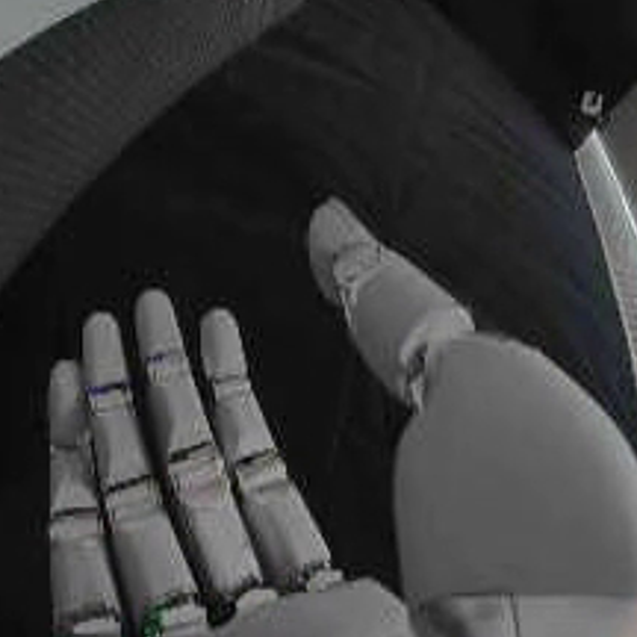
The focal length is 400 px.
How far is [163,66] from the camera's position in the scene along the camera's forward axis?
0.323 metres

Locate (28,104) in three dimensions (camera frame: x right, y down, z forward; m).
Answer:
(-0.166, -0.099, 0.181)

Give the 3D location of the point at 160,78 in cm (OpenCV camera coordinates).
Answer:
(-14.7, -17.9, 33.0)

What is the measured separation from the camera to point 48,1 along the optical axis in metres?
0.153

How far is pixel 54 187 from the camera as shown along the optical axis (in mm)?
248

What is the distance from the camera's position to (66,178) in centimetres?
25.8

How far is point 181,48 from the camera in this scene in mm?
339

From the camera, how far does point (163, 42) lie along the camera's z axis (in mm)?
300

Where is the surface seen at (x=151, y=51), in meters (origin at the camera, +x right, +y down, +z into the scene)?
(-0.140, -0.178, 0.290)

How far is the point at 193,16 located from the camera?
1.058 ft

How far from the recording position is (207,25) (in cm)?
36.2

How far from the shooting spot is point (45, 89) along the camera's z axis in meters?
0.190
